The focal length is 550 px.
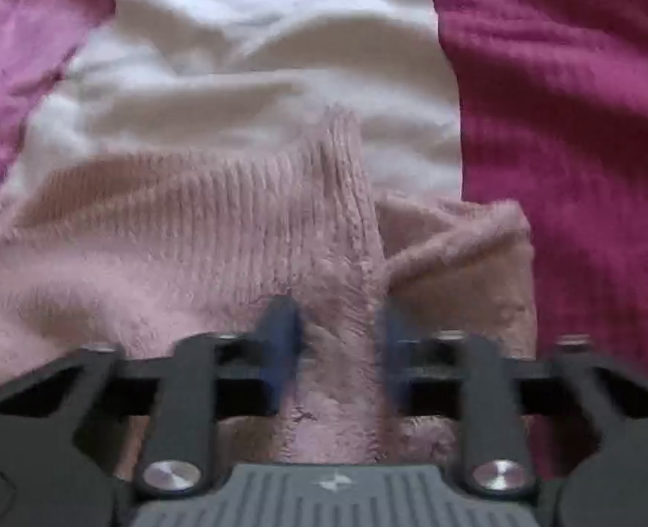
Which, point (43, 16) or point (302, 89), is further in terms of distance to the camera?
point (43, 16)

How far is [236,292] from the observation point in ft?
0.56

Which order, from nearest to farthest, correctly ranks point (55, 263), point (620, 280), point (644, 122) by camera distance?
point (620, 280) → point (644, 122) → point (55, 263)

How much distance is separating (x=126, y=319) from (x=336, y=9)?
20.3cm

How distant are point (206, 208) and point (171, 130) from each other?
0.09 metres

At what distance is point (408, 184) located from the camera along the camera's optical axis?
213mm

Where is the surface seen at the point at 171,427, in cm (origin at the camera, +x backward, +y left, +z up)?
(-7.1, 2.0, -2.2)

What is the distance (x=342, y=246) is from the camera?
0.538 ft

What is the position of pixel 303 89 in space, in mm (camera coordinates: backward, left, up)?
(-261, 10, 84)

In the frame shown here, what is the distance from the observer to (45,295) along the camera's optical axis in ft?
0.70

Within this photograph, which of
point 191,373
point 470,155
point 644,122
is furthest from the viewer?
point 470,155

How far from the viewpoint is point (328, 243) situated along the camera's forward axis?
16.7 centimetres

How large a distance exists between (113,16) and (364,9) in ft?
0.85

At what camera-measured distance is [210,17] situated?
33.2 cm

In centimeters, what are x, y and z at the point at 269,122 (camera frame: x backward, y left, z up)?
(-25.8, 2.6, 6.7)

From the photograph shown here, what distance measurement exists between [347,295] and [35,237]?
0.18 meters

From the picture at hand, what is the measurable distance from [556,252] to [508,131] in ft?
0.20

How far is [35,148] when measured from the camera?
324mm

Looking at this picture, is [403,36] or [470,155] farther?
[403,36]

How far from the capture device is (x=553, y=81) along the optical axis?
20.3cm

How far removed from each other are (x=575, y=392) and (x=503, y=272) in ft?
0.28

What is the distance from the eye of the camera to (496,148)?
8.11 inches

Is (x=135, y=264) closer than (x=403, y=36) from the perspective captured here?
Yes
